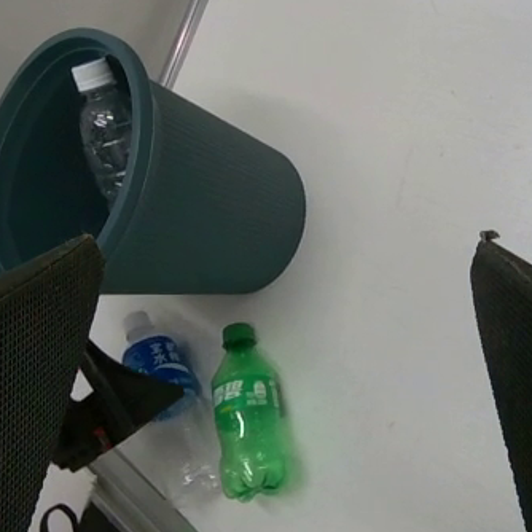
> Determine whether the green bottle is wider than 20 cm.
No.
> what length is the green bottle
15.6 cm.
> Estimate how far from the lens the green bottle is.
57.2 cm.
